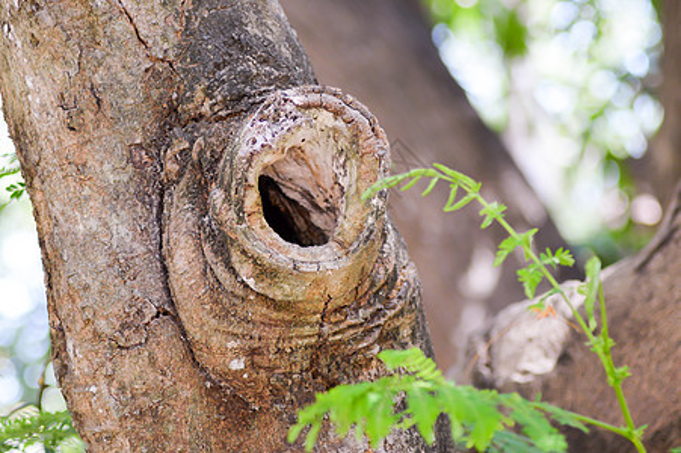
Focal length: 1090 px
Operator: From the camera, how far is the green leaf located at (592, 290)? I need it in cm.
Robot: ~54.0 cm
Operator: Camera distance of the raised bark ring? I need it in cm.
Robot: ~65.6 cm
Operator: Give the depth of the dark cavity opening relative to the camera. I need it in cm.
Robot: ~67.4 cm
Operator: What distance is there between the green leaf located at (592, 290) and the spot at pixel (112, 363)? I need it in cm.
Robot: ~27.4 cm
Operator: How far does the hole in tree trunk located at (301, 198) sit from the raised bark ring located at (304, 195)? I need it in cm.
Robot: ~0.4 cm
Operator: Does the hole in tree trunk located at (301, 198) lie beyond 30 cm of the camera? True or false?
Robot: true
